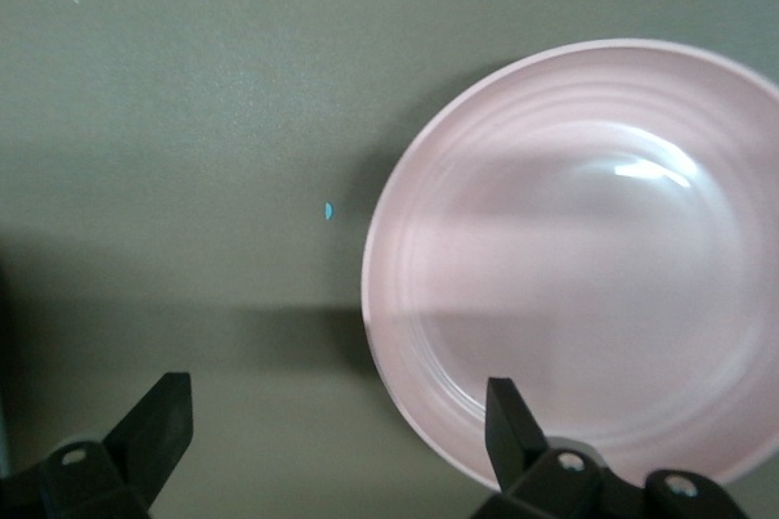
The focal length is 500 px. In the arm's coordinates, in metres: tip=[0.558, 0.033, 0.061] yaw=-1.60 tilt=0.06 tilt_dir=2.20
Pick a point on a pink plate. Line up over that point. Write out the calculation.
Pink plate: at (574, 262)
Going straight down, the gripper lands at: (355, 329)
Offset right in the picture ≈ 0.099 m
Offset up in the picture ≈ 0.032 m
Picture right, in the arm's axes = (cos(yaw), sin(yaw)) = (cos(-1.60), sin(-1.60)) = (-0.029, -1.000)
Picture up, in the arm's axes = (-sin(yaw), cos(yaw)) = (1.000, -0.029)
Move = offset right × picture right + offset up × picture up = 0.099 × (-0.029, -1.000) + 0.032 × (1.000, -0.029) = (0.029, -0.100) m
Goal = tip + move = (0.558, 0.033) + (0.029, -0.100) = (0.587, -0.067) m
Distance to move = √(0.029² + (-0.100)²) = 0.104 m
Lined up already (within 0.02 m)? 0.104 ≥ 0.02, so no
